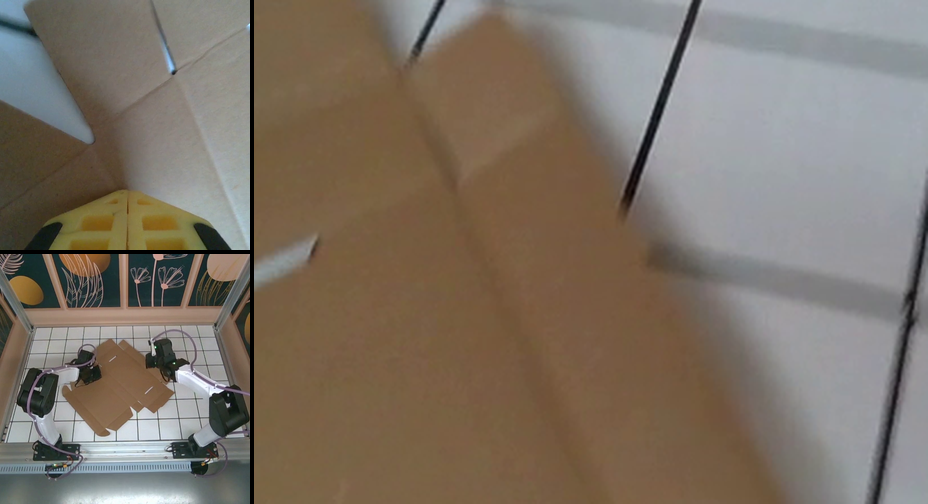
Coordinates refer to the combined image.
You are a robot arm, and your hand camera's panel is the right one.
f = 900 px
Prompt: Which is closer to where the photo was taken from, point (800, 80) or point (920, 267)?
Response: point (920, 267)

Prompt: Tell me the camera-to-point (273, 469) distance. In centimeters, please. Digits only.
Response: 27.9

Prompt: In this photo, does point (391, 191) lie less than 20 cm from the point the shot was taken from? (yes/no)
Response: No

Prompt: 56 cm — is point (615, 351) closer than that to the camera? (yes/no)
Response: Yes

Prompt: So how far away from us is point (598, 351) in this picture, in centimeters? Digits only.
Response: 28.3

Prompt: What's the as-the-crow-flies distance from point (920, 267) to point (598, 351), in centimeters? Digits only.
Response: 10.7

